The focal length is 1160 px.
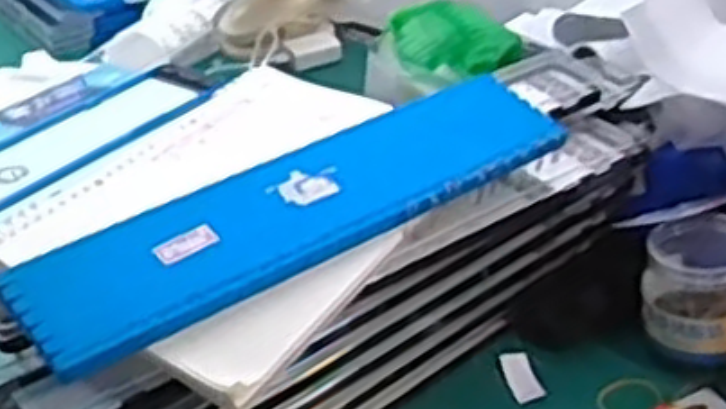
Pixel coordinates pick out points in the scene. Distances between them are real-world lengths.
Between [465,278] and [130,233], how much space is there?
225mm

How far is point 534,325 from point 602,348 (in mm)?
64

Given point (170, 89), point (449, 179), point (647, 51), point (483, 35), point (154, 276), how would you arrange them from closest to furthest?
point (154, 276)
point (449, 179)
point (647, 51)
point (483, 35)
point (170, 89)

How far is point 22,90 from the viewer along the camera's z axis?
4.010ft

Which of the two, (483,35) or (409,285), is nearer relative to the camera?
(409,285)

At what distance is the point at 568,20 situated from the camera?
102.9 cm

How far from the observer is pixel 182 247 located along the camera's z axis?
0.647 meters

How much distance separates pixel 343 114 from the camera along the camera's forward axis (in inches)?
30.77

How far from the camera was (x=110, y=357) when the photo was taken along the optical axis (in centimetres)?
59.0

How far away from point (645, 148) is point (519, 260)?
13.7 centimetres

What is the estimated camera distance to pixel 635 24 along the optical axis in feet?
2.775

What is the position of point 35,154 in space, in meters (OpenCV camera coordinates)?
(-0.298, -0.046, 1.074)

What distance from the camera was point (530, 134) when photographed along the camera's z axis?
0.751 meters

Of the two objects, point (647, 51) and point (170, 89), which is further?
point (170, 89)

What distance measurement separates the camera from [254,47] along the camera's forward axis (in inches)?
49.08

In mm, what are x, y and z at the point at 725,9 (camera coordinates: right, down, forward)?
(317, -171, 1006)

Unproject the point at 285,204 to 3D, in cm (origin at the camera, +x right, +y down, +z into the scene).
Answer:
(-4.5, 0.0, 68.3)

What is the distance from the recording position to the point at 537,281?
0.824m

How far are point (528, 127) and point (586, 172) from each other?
64 millimetres

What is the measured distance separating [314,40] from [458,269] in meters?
0.577

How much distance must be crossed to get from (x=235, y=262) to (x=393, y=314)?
0.478ft

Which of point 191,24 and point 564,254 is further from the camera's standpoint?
point 191,24

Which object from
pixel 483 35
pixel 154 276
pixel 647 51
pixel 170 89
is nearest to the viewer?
pixel 154 276
